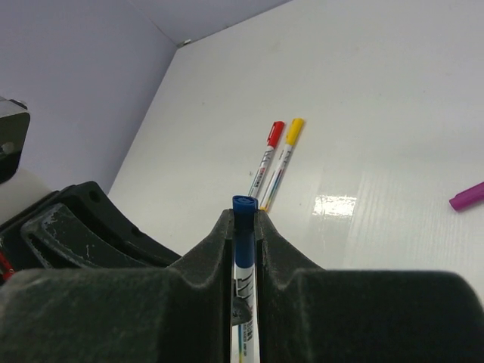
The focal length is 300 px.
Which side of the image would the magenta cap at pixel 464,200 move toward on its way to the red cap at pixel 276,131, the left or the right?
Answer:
Left
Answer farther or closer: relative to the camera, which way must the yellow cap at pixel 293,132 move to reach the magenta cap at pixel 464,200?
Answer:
Closer
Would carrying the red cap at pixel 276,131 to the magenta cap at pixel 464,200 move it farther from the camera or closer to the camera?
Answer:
Closer
